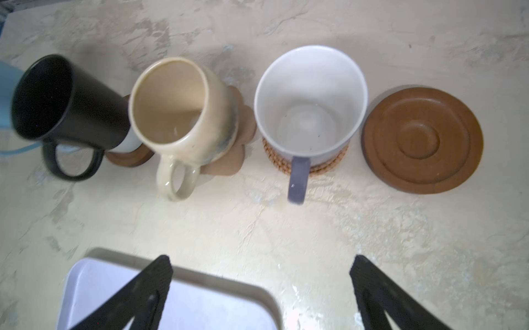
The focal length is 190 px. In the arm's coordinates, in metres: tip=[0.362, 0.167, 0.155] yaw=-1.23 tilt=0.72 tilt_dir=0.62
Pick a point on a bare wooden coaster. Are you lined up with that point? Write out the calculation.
Bare wooden coaster: pixel (422, 139)
Spot straight below the gripper: (286, 232)
Error right in the image ≈ 0.150 m
Error up in the image ≈ 0.094 m
Image right, in the arm's axes = (cos(yaw), sin(yaw)) = (cos(-1.23), sin(-1.23)) = (0.334, -0.942)
Image up, in the arm's axes = (-sin(yaw), cos(yaw)) = (0.942, 0.334)
Move = error right × image right + error up × image up = 0.150 × (0.334, -0.942) + 0.094 × (0.942, 0.334) = (0.139, -0.110) m
Target = tip + move = (0.362, 0.167) + (0.139, -0.110) = (0.501, 0.057) m
Distance to move = √(0.139² + (-0.110)²) = 0.177 m
Lined up (within 0.02 m)? 0.177 ≥ 0.02, so no
